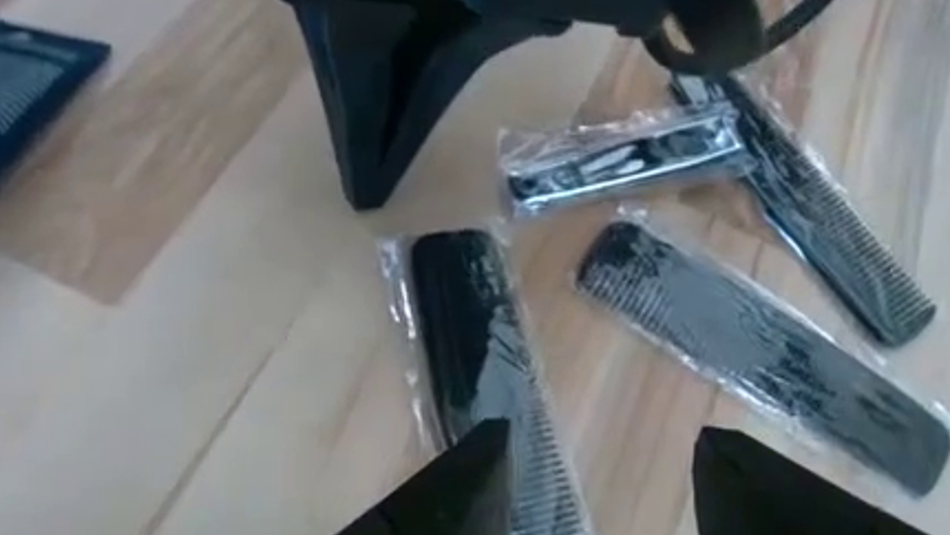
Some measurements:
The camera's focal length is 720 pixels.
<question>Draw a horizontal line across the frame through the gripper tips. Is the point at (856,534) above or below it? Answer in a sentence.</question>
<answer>The point at (856,534) appears below the gripper tips in the frame.</answer>
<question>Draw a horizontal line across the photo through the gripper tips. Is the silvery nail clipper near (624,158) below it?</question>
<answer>No.</answer>
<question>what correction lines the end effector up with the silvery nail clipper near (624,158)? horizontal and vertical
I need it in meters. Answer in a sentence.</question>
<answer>Adjust 0.019 metres right and 0.023 metres up.</answer>
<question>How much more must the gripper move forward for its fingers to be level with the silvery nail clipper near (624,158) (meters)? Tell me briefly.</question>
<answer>0.154 metres in the pointing direction.</answer>
